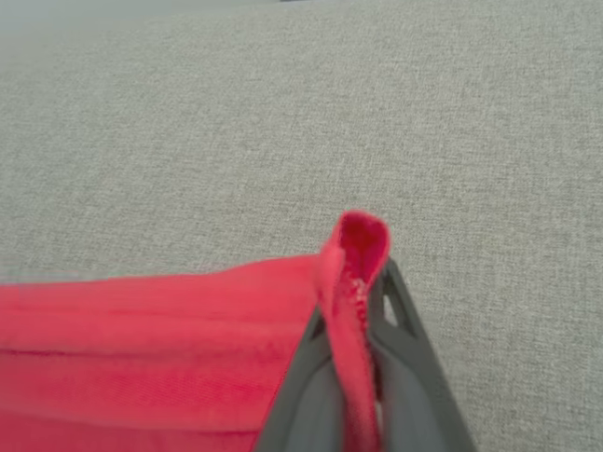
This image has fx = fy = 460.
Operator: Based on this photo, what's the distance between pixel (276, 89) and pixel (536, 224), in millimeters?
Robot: Roughly 174 millimetres in a straight line.
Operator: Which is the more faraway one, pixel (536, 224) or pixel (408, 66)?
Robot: pixel (408, 66)
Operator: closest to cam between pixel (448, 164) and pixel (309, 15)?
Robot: Pixel (448, 164).
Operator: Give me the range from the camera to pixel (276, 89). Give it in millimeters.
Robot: Depth: 288 millimetres.
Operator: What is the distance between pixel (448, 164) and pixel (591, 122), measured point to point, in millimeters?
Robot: I'd say 71 millimetres.
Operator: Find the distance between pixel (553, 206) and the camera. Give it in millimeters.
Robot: Estimated at 190 millimetres.
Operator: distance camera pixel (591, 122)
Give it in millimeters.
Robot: The depth is 207 millimetres.
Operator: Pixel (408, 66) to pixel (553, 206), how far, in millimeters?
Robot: ~123 millimetres
